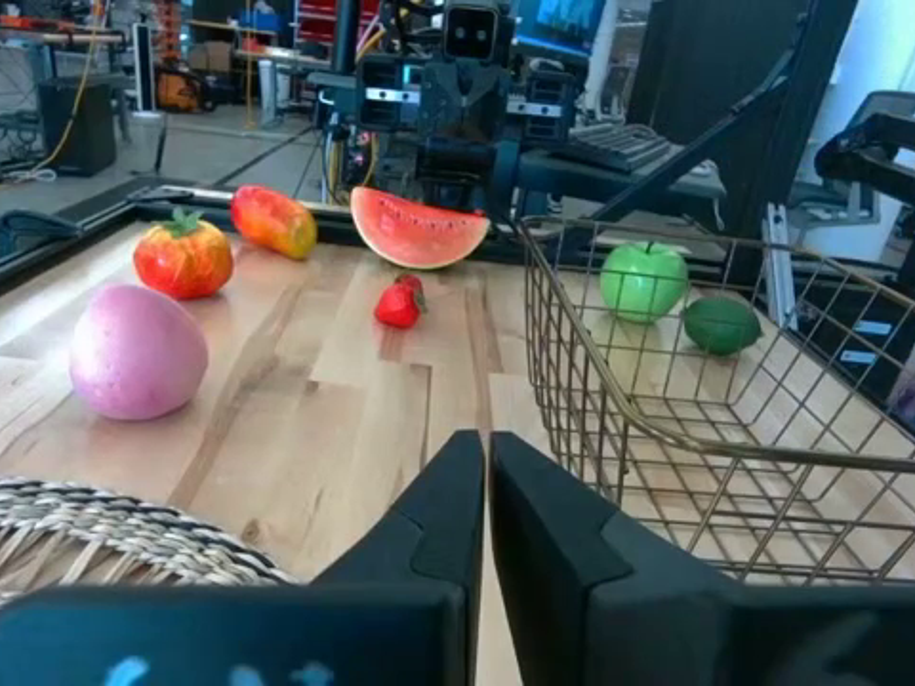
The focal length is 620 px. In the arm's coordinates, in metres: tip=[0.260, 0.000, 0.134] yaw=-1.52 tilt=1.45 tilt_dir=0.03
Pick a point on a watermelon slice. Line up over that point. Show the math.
Watermelon slice: at (420, 221)
Spot straight below the gripper: below the picture
Offset right in the picture ~ -0.011 m
Offset up in the picture ~ 0.401 m
Picture right, in the arm's axes = (cos(yaw), sin(yaw)) = (cos(-1.52), sin(-1.52)) = (0.051, -0.999)
Picture up, in the arm's axes = (-sin(yaw), cos(yaw)) = (0.999, 0.051)
Move = offset right * picture right + offset up * picture up = -0.011 * (0.051, -0.999) + 0.401 * (0.999, 0.051) = (0.400, 0.031) m
New position = tip + move = (0.260, 0.000) + (0.400, 0.031) = (0.660, 0.031) m
Length of the move = sqrt(0.400**2 + 0.031**2) = 0.401 m
Lined up already (within 0.02 m)? 0.401 >= 0.02, so no
